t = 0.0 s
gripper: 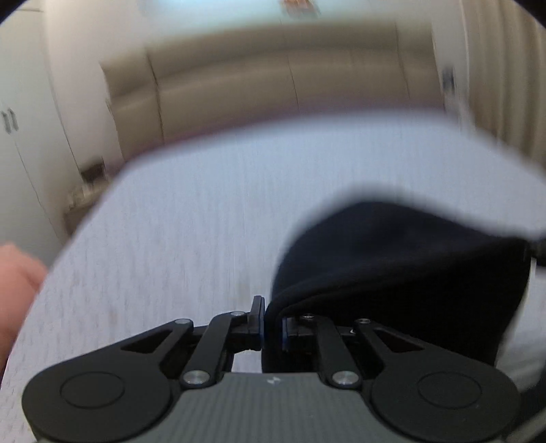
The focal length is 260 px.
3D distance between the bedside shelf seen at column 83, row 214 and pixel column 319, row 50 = 148.6 cm
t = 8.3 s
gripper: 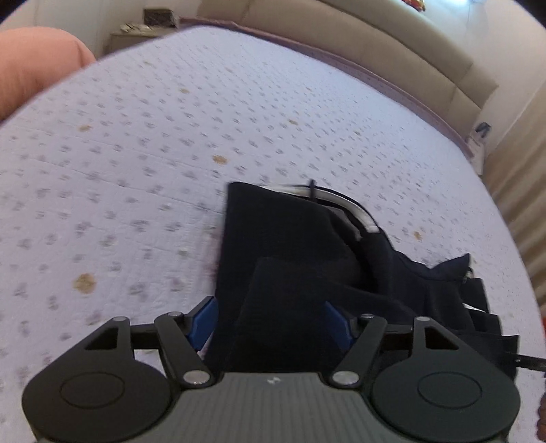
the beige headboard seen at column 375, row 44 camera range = 99.9 cm
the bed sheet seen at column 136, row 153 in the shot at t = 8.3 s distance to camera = 28.0 cm
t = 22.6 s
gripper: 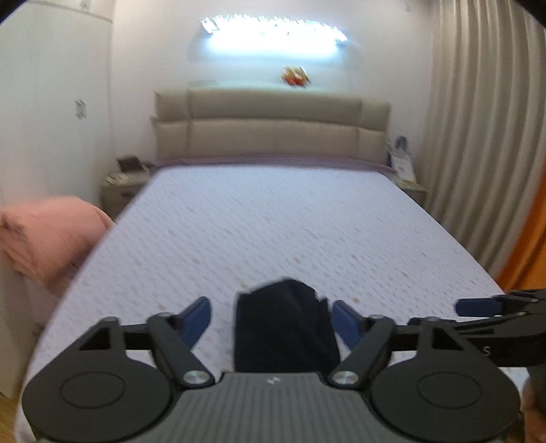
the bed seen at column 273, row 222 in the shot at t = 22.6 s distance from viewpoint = 113.2 cm
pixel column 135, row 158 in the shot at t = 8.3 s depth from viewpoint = 27.4 cm
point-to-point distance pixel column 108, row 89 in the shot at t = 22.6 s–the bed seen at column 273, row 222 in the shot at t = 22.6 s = 183.1 cm
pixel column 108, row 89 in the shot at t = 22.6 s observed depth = 148.5 cm
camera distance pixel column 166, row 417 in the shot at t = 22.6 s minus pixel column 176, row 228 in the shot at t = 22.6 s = -99.0 cm
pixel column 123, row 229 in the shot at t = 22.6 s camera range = 100.2 cm
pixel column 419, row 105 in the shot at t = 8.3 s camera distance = 117.9 cm
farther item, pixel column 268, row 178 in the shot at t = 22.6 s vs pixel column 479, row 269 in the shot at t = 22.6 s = pixel column 268, row 178 in the shot at t = 22.6 s
